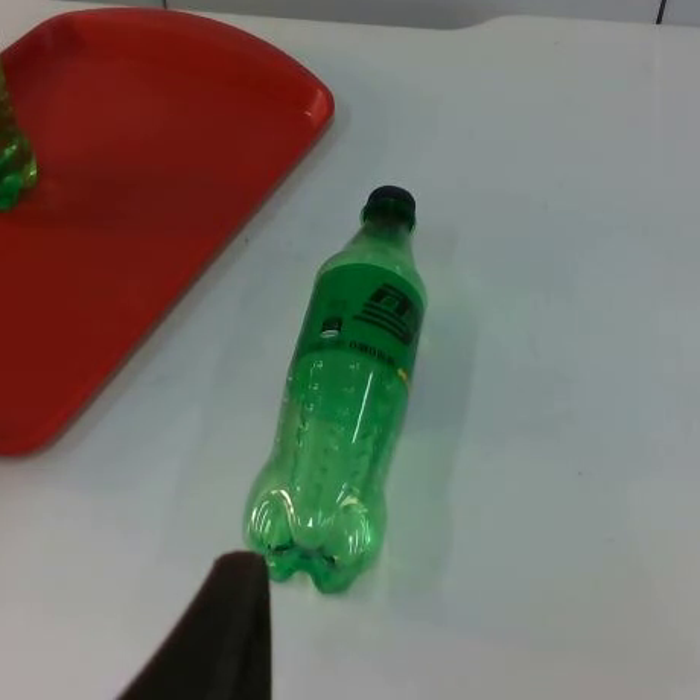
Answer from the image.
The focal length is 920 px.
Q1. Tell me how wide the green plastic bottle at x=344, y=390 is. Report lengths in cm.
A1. 6.0 centimetres

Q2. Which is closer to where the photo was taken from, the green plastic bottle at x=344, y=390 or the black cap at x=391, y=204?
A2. The green plastic bottle

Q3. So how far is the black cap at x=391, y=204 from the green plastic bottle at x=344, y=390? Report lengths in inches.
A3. 5.9 inches

